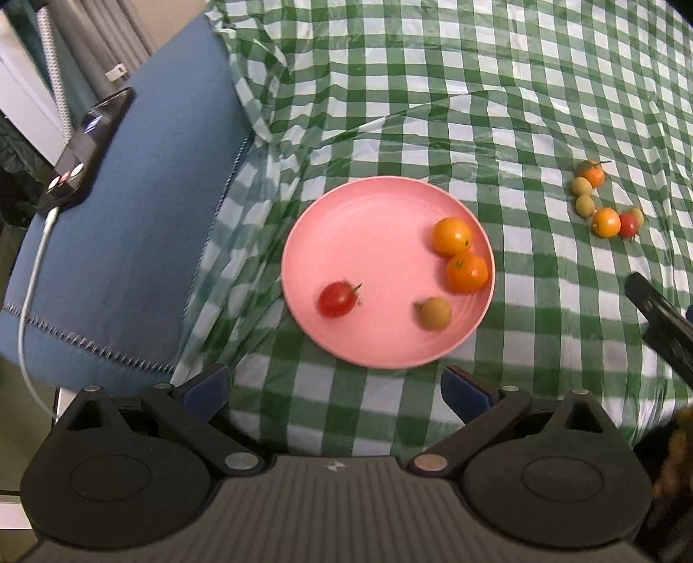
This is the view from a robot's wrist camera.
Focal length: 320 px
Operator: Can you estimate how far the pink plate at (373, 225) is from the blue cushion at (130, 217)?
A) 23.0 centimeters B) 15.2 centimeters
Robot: A) 23.0 centimeters
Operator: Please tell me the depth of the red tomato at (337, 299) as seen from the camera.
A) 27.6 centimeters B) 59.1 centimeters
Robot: A) 27.6 centimeters
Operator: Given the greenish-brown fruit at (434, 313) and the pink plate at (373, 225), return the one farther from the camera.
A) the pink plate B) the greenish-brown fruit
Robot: A) the pink plate
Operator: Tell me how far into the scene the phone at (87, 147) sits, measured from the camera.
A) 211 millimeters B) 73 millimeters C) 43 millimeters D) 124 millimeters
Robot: A) 211 millimeters
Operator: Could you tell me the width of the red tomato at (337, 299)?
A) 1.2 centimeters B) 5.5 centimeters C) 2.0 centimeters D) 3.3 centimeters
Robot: D) 3.3 centimeters
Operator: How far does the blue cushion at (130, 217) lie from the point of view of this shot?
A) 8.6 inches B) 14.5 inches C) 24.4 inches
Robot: A) 8.6 inches
